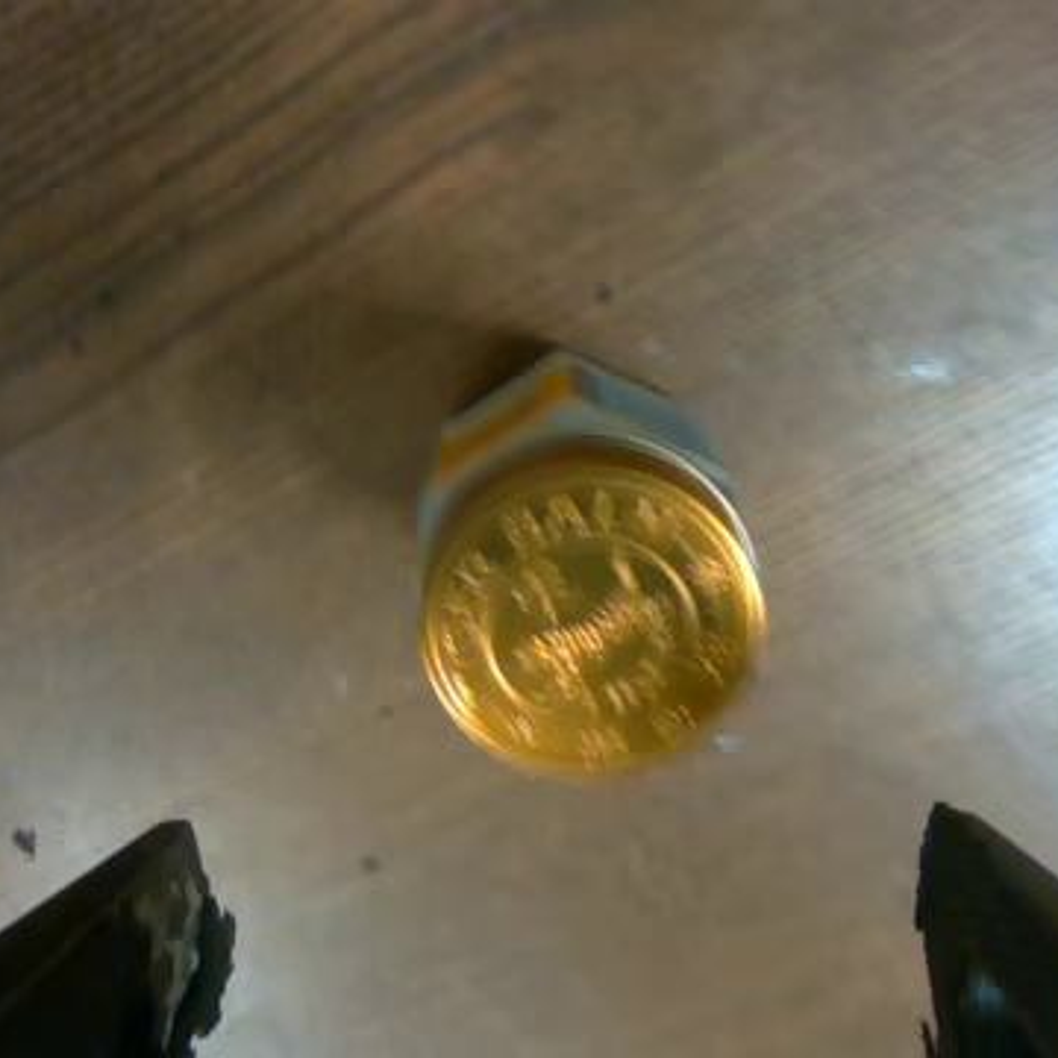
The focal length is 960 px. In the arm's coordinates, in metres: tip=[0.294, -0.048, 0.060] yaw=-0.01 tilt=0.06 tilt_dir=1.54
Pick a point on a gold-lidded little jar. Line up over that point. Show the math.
Gold-lidded little jar: at (589, 562)
Going straight down, the gripper lands at: (525, 763)
Error right in the image ≈ 0.007 m
Error up in the image ≈ 0.026 m
Image right, in the arm's axes = (cos(yaw), sin(yaw)) = (cos(-0.01), sin(-0.01)) = (1.000, -0.010)
Image up, in the arm's axes = (-sin(yaw), cos(yaw)) = (0.010, 1.000)
Move = error right · image right + error up · image up = 0.007 · (1.000, -0.010) + 0.026 · (0.010, 1.000) = (0.007, 0.026) m
Goal = tip + move = (0.294, -0.048) + (0.007, 0.026) = (0.301, -0.022) m
Length of the move = √(0.007² + 0.026²) = 0.027 m
Lined up already (within 0.02 m)? 0.027 ≥ 0.02, so no
